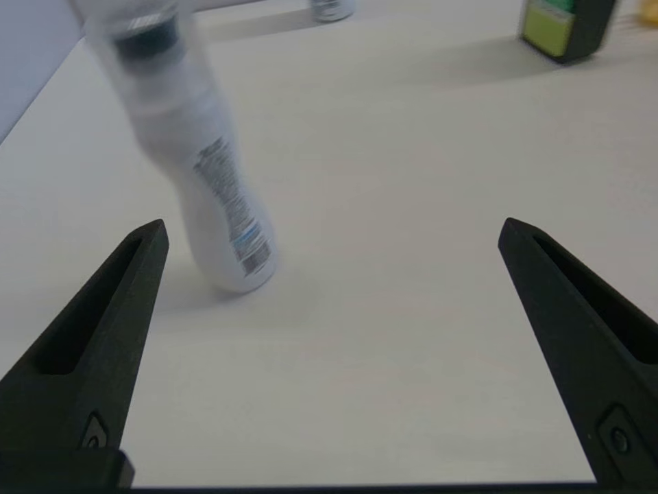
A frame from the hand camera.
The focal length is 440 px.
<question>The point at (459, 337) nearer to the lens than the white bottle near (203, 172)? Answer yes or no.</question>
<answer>no</answer>
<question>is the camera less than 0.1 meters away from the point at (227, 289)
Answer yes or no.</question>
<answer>no</answer>
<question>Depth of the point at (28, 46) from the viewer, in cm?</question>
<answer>46.2 centimeters</answer>
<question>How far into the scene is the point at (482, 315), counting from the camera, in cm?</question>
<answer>23.0 centimeters</answer>
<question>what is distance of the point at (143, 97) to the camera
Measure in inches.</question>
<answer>6.5 inches</answer>
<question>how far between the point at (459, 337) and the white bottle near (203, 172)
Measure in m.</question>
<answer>0.147 meters</answer>
